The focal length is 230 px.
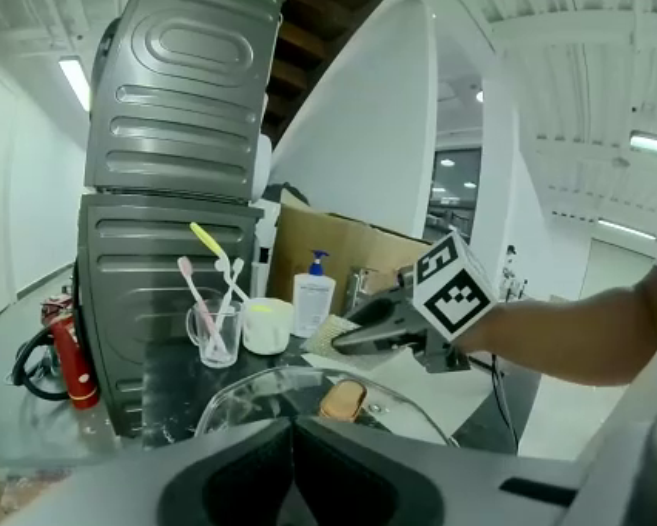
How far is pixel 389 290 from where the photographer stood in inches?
12.99

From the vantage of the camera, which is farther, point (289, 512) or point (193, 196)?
point (193, 196)

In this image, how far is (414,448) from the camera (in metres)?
0.061

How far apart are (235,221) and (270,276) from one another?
19.29 inches

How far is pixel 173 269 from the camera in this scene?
576 millimetres

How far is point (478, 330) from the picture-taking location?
0.800 feet

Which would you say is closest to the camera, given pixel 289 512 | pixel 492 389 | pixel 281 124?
pixel 289 512

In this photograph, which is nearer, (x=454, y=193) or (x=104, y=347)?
(x=104, y=347)

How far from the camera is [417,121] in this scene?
1211 millimetres

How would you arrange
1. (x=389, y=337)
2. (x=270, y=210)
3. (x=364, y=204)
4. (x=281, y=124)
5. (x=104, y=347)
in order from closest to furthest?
(x=389, y=337) < (x=104, y=347) < (x=270, y=210) < (x=364, y=204) < (x=281, y=124)

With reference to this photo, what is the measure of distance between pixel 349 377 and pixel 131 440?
89.6cm

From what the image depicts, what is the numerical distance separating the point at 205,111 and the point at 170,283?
508 mm

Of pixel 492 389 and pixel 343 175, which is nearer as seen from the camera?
pixel 492 389

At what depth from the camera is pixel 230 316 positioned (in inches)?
14.21

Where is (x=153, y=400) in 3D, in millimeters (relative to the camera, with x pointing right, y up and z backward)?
(-221, -172, -211)

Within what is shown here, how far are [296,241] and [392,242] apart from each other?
0.372 meters

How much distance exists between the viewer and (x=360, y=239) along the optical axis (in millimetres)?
690

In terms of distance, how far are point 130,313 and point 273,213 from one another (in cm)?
83.2

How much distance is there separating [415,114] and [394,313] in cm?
135.0

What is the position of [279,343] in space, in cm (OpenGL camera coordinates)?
(-8.9, -15.0, -41.2)

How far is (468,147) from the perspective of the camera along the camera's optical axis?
465.7 cm

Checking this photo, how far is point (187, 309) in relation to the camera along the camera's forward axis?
0.617 m

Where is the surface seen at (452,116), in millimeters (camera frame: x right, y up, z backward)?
(2730, 3201, -4626)
